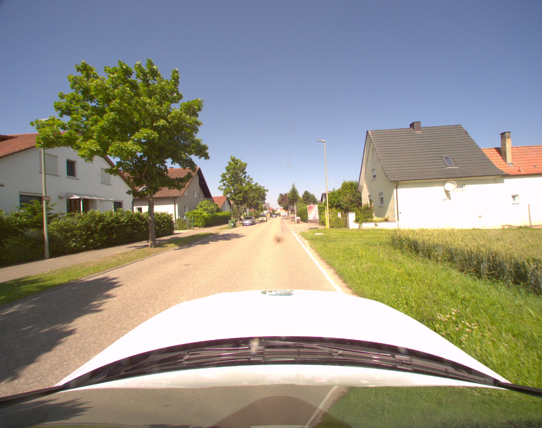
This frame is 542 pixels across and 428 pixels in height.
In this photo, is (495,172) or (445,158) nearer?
(495,172)

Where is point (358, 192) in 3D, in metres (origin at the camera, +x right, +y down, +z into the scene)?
(11.29, -2.66, 27.42)

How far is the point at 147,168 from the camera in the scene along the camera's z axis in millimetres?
10581

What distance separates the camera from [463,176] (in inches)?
669

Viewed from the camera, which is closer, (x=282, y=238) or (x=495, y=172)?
(x=282, y=238)

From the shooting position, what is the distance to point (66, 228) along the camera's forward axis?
398 inches

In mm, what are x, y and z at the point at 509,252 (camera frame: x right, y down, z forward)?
(4712, 788, 4080)

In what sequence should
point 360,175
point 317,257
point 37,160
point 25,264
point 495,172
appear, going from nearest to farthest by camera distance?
point 317,257 < point 25,264 < point 37,160 < point 495,172 < point 360,175

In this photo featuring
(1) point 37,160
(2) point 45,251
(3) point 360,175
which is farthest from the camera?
(3) point 360,175

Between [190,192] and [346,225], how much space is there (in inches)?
982

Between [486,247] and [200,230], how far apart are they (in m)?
24.4

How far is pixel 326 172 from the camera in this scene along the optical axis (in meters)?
18.9

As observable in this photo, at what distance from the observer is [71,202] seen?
15487 millimetres

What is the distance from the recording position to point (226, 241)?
12.1 metres

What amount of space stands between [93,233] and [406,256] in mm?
15097

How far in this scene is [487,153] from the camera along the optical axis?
1888cm

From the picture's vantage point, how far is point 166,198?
28.2 meters

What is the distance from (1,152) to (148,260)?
12.7 meters

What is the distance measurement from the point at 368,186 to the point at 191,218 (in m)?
23.3

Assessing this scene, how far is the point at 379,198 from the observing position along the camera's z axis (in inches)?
814

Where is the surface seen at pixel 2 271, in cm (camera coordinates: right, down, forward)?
(-924, 198, 687)

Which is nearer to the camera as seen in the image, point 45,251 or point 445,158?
point 45,251

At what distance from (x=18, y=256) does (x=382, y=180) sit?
24375mm
